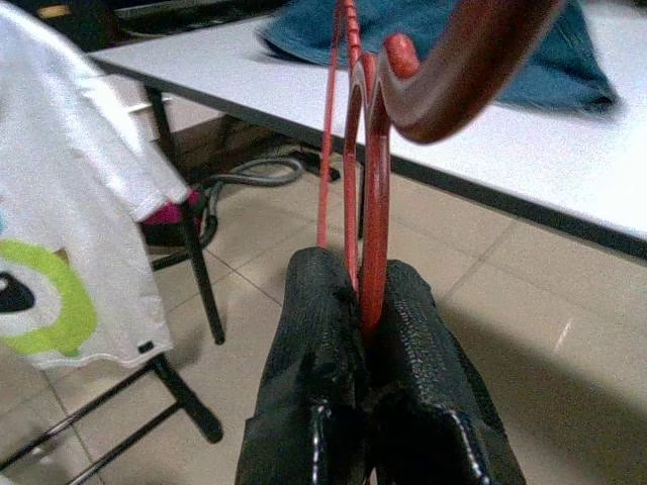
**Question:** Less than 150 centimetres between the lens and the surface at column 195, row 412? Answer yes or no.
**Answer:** yes

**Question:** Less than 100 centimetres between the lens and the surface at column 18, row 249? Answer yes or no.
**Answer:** yes

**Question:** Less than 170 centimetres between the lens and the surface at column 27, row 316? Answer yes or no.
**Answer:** yes

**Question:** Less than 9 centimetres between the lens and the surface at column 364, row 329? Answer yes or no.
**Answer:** yes

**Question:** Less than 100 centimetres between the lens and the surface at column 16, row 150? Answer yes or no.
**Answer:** yes

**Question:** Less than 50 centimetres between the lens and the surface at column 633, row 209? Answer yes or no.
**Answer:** yes

